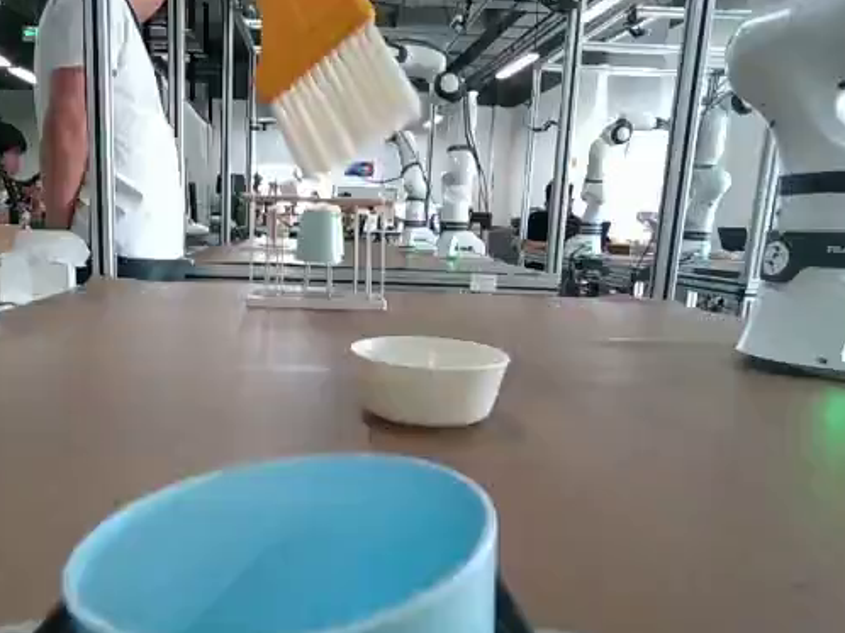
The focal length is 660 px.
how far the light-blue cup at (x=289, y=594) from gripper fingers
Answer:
Roughly 0.8 cm
